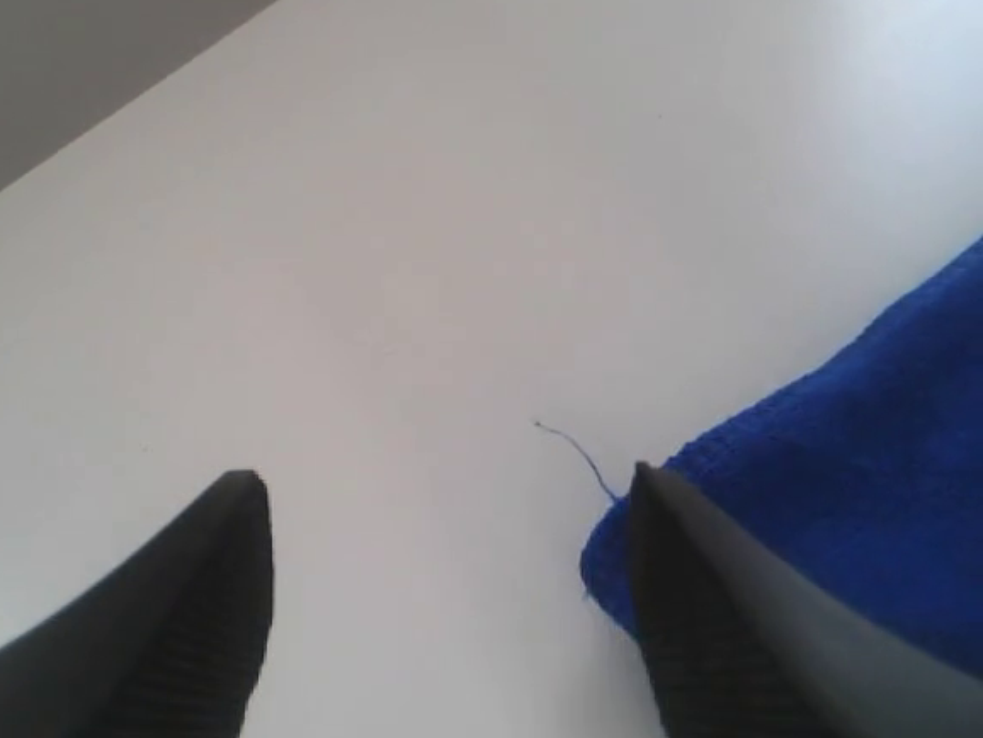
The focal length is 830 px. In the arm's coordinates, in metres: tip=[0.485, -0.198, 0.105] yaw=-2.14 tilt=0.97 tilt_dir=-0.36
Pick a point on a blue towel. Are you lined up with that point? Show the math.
Blue towel: at (883, 412)
Spot straight below the gripper: (563, 661)
Error right in the picture ≈ 0.081 m
Error up in the picture ≈ 0.050 m
Picture right, in the arm's axes = (cos(yaw), sin(yaw)) = (cos(-2.14), sin(-2.14)) = (-0.539, -0.842)
Picture up, in the arm's axes = (-sin(yaw), cos(yaw)) = (0.842, -0.539)
Move = error right · picture right + error up · picture up = 0.081 · (-0.539, -0.842) + 0.050 · (0.842, -0.539) = (-0.002, -0.095) m
Goal = tip + move = (0.485, -0.198) + (-0.002, -0.095) = (0.483, -0.293) m
Length of the move = √((-0.002)² + (-0.095)²) = 0.095 m
Lined up (within 0.02 m)? 0.095 ≥ 0.02, so no
